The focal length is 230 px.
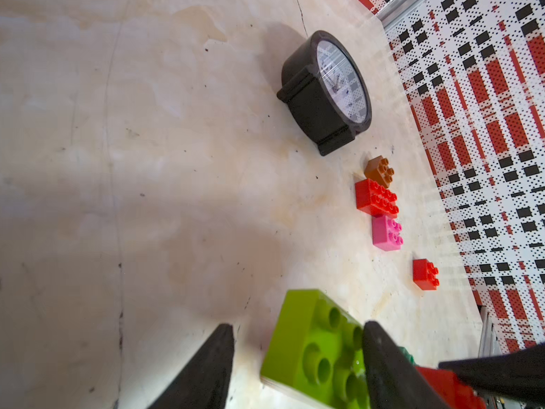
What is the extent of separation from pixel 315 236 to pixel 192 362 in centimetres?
15.2

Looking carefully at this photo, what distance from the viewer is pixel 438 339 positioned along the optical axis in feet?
1.06

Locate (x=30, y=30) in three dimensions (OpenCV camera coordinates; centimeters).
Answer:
(-11.3, -7.7, 12.3)

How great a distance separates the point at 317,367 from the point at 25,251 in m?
0.12

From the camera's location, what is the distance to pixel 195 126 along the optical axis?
164 mm

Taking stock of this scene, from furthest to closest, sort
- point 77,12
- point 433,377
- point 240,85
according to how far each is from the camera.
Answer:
point 240,85 > point 77,12 > point 433,377

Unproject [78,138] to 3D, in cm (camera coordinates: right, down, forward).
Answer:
(-9.3, -3.0, 12.3)

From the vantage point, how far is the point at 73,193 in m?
0.12

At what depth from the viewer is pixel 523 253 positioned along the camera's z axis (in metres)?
0.48

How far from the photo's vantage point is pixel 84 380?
10.5 centimetres

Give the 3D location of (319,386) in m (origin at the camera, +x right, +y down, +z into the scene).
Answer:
(0.016, 0.058, 0.080)

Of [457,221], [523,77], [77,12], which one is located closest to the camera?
[77,12]

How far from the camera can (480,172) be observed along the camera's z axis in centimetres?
50.9

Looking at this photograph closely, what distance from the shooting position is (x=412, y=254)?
1.104ft

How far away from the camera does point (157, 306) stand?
12.7cm

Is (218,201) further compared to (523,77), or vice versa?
(523,77)

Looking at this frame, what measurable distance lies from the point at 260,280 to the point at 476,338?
0.53 meters

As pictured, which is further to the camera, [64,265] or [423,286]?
[423,286]

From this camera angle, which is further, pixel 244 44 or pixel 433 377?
pixel 244 44

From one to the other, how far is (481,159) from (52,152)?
0.71 meters

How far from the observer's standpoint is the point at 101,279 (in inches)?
4.57

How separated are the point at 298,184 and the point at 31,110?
0.544ft

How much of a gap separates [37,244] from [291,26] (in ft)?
0.97
